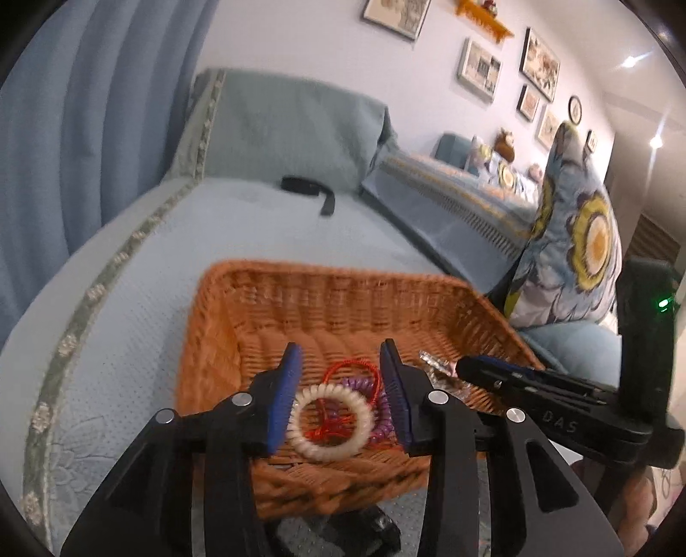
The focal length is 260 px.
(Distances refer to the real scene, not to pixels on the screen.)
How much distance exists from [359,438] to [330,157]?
973mm

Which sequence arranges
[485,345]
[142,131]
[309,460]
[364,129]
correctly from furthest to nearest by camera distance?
1. [364,129]
2. [142,131]
3. [485,345]
4. [309,460]

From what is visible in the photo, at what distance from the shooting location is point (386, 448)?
0.153 m

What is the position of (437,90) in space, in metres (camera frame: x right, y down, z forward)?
(0.491, -0.997, 1.024)

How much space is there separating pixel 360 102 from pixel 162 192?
80.7 centimetres

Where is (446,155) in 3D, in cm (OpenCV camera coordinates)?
(53.8, -65.8, 117.0)

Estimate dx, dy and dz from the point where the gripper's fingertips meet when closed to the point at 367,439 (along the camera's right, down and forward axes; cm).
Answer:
(1.6, 6.3, 1.4)

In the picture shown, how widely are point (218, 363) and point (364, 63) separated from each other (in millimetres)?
1290

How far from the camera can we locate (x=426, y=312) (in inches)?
11.41

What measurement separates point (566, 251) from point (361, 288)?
35.5 centimetres

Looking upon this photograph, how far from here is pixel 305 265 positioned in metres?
0.235

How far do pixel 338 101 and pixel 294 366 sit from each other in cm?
105.8

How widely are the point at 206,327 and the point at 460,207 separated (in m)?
0.598

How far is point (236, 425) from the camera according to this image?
2.52 inches

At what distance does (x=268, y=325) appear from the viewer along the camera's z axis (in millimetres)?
232

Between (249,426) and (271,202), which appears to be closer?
(249,426)

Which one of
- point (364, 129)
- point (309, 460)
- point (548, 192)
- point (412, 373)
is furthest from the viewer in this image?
point (364, 129)

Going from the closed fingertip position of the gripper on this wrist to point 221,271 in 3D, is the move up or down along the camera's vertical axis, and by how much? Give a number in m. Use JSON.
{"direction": "up", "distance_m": 0.044}

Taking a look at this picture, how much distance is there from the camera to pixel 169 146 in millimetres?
738

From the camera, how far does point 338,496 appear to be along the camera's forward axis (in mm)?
85

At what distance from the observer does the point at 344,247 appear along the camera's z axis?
48.3 cm

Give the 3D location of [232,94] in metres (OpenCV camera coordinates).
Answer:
(-0.403, -0.694, 0.718)

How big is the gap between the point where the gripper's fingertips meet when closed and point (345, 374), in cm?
8.0

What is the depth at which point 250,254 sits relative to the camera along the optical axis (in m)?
0.369

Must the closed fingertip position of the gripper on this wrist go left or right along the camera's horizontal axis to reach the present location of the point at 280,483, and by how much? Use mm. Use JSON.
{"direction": "left", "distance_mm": 26}

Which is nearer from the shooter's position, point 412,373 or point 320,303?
point 412,373
